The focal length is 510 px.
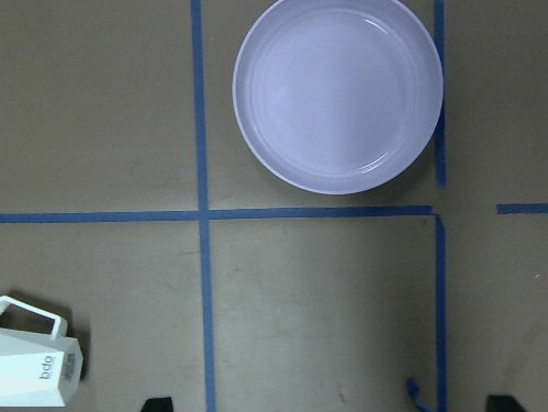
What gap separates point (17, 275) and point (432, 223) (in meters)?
0.433

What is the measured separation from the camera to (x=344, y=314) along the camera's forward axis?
518 millimetres

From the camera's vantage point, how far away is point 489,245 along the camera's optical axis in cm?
50.3

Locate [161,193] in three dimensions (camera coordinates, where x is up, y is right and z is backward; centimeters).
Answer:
(1.2, -11.4, -52.5)

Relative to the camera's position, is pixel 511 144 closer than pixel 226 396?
Yes

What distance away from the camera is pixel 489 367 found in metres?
0.510

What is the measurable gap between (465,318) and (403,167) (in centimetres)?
16.9

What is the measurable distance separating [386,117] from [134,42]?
262 mm

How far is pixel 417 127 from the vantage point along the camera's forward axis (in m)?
0.488

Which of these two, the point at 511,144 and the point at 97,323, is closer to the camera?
the point at 511,144

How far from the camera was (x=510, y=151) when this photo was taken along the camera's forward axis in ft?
1.629

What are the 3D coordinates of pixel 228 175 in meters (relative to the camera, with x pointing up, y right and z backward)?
(0.031, -0.046, -0.519)

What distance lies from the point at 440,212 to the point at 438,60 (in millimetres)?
147

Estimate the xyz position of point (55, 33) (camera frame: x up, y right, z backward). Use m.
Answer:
(0.173, -0.219, -0.523)

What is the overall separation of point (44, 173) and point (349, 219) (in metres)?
0.316

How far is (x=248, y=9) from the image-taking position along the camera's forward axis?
0.507 metres

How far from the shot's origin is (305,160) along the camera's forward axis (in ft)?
1.656

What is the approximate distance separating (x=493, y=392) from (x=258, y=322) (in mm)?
253

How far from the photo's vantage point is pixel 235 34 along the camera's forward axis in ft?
1.672

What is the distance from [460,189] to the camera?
19.77 inches

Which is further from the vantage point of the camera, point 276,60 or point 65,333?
point 65,333
